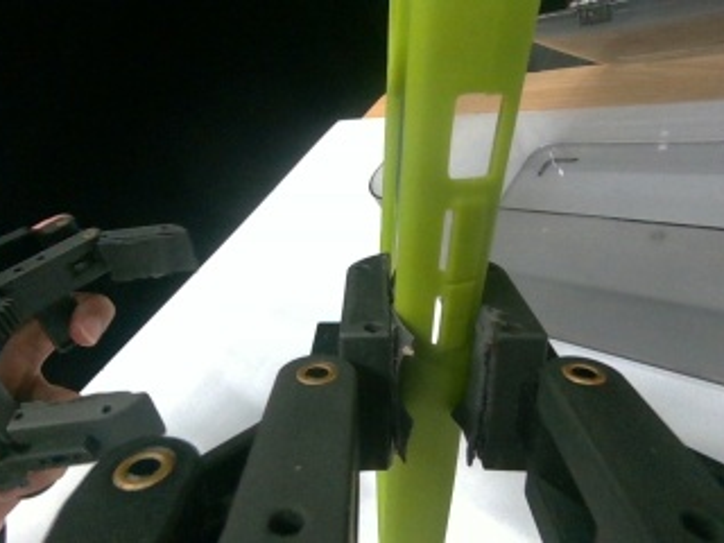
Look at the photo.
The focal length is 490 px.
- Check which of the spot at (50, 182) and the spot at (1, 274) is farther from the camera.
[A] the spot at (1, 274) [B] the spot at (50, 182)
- [B] the spot at (50, 182)
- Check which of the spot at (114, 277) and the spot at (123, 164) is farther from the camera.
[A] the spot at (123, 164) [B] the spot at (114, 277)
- [A] the spot at (123, 164)
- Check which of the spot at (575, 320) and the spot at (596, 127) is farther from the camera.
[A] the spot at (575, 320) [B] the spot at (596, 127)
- [B] the spot at (596, 127)
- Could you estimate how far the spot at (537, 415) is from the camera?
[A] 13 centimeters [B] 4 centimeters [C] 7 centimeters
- [C] 7 centimeters
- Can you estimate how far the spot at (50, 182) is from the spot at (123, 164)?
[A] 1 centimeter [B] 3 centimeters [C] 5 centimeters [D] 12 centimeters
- [D] 12 centimeters
